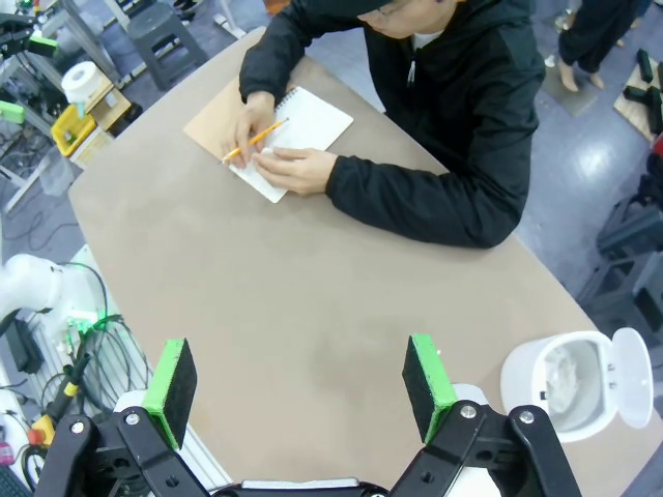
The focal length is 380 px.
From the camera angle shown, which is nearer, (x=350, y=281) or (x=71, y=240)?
(x=350, y=281)

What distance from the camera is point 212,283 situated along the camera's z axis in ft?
1.969

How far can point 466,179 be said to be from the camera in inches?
20.57

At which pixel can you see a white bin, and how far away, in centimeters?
(565,378), 44.9 centimeters

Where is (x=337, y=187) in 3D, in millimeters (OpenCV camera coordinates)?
(7, -103, 555)

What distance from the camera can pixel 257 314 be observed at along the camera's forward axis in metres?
0.576

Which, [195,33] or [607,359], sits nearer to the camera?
[607,359]

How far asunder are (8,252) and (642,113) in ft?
12.792

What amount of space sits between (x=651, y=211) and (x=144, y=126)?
1.603m

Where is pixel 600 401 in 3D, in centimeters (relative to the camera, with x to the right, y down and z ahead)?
(35.4, 19.0, 38.2)

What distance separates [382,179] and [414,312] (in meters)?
0.200

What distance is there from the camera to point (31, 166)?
6.095ft

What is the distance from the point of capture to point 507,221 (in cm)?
50.6

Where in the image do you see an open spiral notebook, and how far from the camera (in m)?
[308, 123], 0.654 m

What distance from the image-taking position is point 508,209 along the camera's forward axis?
1.649 ft

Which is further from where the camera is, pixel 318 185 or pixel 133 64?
pixel 133 64

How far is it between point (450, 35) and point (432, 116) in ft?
0.665

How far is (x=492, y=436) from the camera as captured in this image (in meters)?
0.086

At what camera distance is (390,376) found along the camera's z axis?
0.526 m
